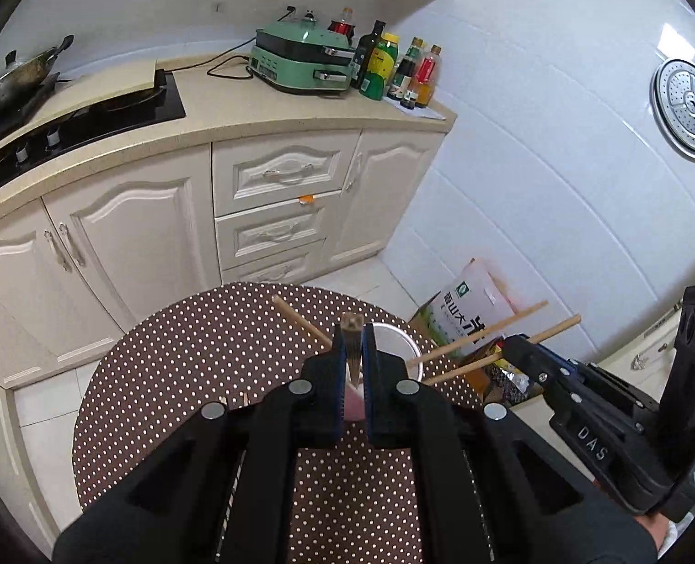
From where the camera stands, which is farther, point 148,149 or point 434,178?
point 434,178

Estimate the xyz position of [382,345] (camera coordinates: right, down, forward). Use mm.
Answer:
(36, 64, 281)

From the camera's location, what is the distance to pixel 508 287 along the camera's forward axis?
925 millimetres

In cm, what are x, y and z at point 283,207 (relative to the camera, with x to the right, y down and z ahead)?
(-18.3, -21.1, 76.8)

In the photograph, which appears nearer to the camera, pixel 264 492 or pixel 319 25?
pixel 264 492

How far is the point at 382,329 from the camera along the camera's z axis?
27.2 centimetres

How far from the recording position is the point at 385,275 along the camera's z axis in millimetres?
1431

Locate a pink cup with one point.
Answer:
[354,403]

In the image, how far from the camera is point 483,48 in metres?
0.62

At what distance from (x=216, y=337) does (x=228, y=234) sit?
1.558 feet

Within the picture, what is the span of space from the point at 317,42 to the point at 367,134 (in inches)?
11.83

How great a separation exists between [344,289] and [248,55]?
1086mm

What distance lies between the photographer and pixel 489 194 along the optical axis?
0.86 metres

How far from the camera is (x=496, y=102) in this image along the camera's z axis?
69.4 cm

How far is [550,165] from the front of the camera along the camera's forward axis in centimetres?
64.4

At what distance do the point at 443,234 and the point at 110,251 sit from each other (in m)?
1.14

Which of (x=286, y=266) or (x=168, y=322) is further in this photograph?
(x=286, y=266)

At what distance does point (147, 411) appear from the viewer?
238mm
